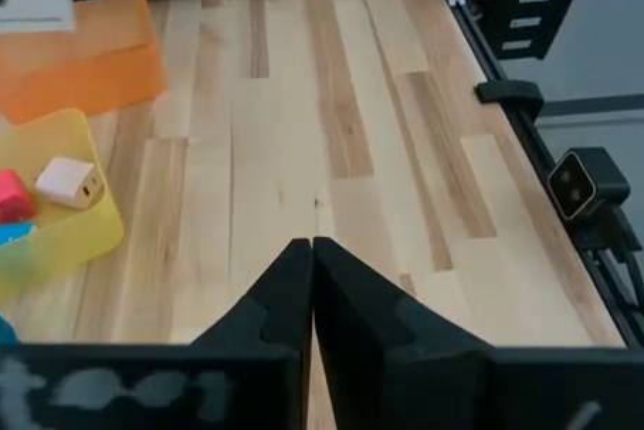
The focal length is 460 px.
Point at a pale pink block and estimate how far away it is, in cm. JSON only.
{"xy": [70, 182], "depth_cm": 41.5}
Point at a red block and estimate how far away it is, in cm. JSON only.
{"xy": [6, 192], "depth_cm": 40.4}
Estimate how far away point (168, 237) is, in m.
0.405
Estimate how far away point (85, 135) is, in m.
0.427
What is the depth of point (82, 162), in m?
0.433
